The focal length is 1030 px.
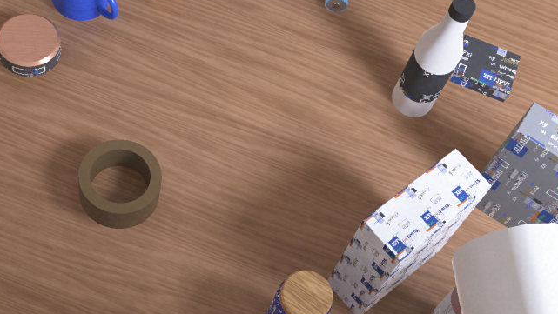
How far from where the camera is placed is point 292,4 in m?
1.531

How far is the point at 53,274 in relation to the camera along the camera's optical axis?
1.281m

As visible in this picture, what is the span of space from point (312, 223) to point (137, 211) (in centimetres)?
23.7

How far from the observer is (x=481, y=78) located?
1.496m

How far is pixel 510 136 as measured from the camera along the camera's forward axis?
1291 mm

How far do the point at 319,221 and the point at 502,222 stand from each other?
254 millimetres

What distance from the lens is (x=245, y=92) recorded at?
144.8cm

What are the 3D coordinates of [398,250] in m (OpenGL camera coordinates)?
(0.133, -0.104, -1.152)

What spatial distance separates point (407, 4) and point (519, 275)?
91.3cm

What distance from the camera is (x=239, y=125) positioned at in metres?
1.423

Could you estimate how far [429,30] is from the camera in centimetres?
135.3

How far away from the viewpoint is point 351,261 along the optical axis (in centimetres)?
124.4

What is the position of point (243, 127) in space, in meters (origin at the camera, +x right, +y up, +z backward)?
(-0.049, 0.041, -1.422)

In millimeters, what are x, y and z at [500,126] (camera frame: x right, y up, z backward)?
(318, 44, -1493)

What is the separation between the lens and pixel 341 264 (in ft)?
4.169
